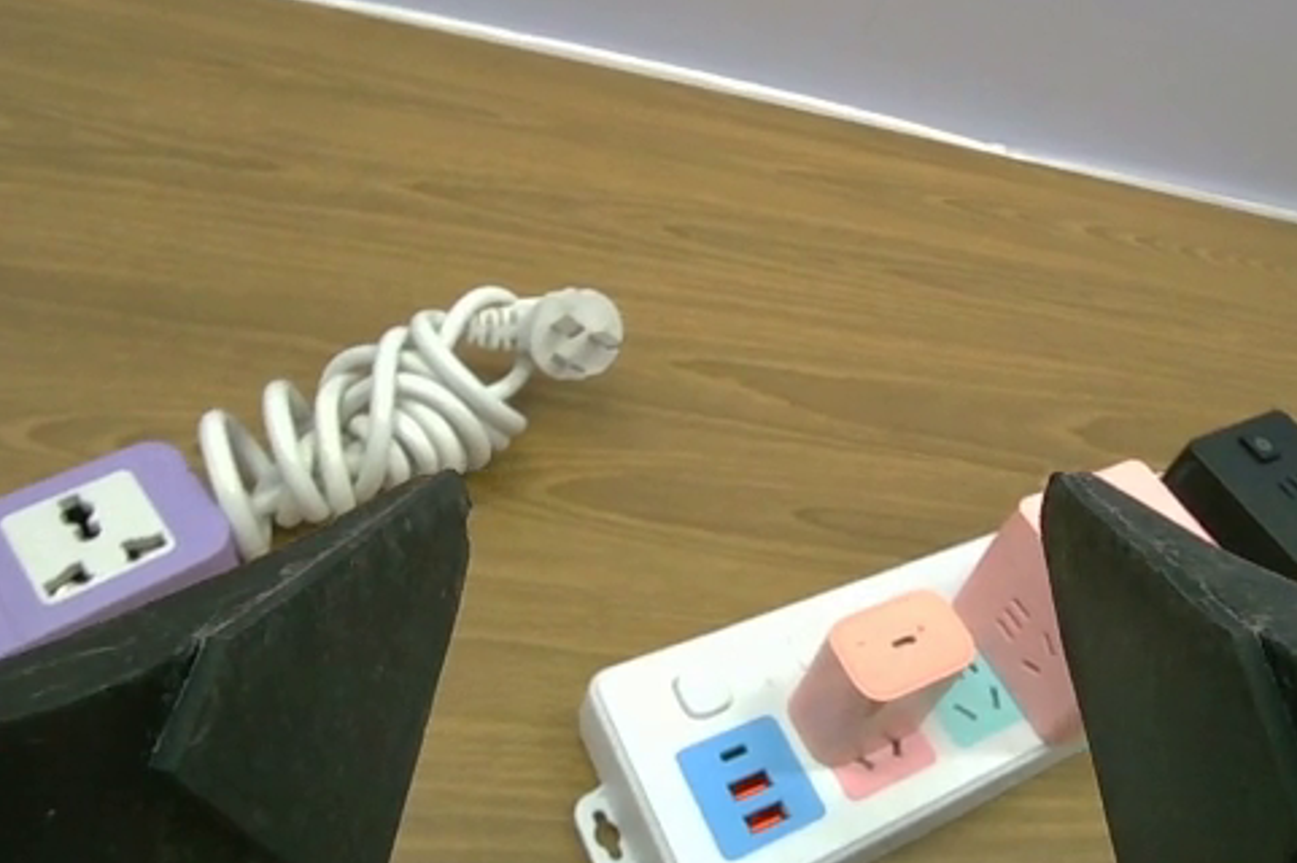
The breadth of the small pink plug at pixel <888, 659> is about 0.058 m.
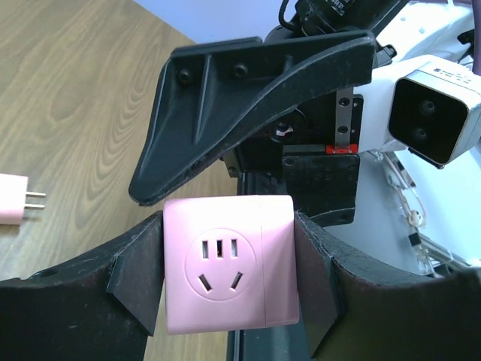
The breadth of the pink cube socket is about 0.056 m.
